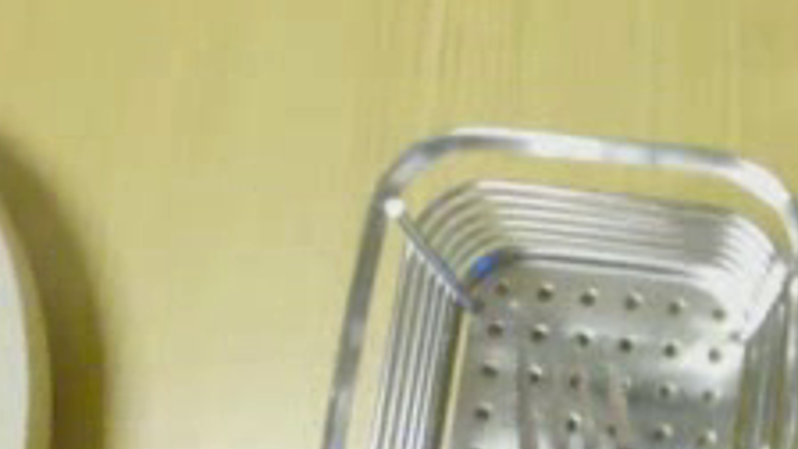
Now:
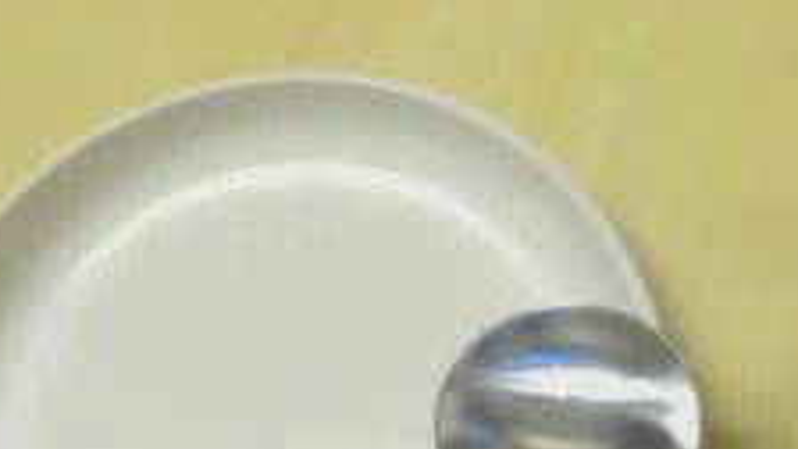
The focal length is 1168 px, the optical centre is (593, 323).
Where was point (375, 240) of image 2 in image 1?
out of view
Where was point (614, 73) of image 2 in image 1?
[9, 7]
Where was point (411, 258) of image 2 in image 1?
out of view
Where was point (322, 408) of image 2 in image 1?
out of view
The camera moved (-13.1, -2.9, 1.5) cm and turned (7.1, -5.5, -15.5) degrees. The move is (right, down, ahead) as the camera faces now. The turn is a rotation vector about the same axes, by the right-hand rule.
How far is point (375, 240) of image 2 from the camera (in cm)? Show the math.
Match in image 1: out of view, so can't triangulate
Depth ≈ 32.5 cm
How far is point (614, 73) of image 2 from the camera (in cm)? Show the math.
Match in image 1: (9, 7)
Lens distortion: too large to triangulate
Depth ≈ 35.1 cm
